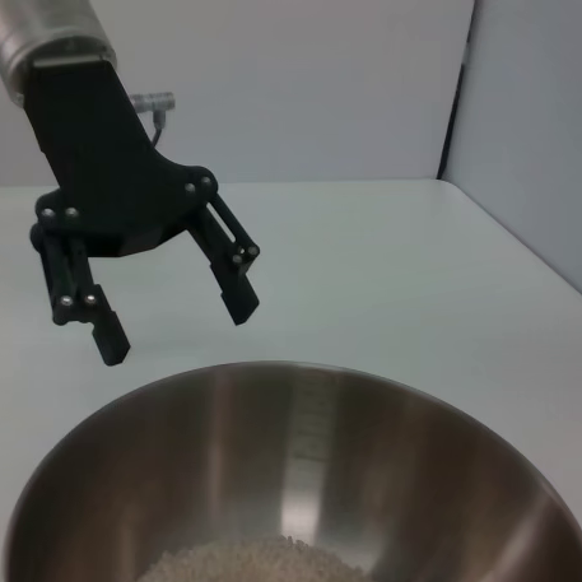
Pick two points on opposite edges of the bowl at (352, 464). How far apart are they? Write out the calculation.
Real size ~ 21.0 cm
Edges: (27, 487), (550, 487)
Size in pixels = 550 - 27 = 523 px
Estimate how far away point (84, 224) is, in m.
0.348
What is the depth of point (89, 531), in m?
0.330
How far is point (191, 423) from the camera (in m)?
0.376
